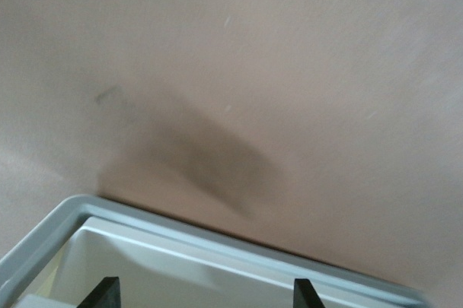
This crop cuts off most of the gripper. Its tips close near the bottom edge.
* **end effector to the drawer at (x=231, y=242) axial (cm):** 5
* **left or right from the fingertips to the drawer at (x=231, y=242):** right
